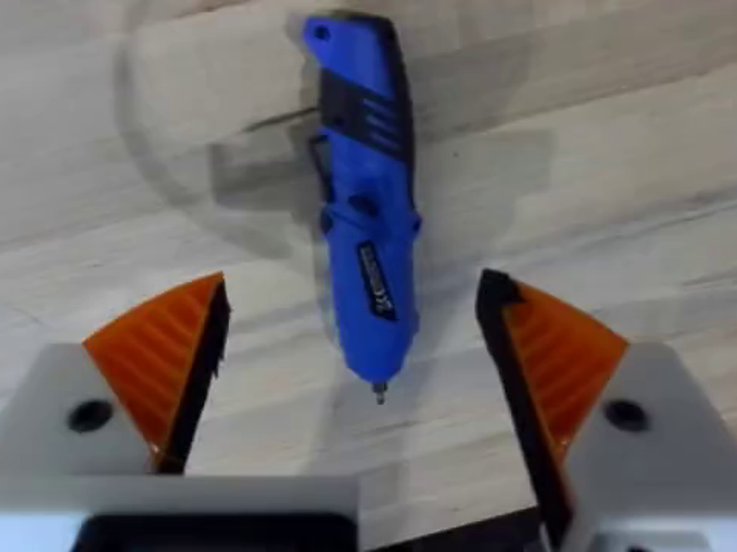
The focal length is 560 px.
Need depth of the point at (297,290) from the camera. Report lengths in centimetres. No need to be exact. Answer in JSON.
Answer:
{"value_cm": 34}
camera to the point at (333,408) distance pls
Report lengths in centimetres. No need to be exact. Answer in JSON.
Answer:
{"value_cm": 39}
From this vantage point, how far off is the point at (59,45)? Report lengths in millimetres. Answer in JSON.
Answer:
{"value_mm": 264}
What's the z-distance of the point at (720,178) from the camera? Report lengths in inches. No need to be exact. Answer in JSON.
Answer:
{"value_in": 14}
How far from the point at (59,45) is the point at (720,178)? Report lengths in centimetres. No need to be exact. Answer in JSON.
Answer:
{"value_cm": 38}
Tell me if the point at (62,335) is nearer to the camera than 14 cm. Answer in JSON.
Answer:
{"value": false}
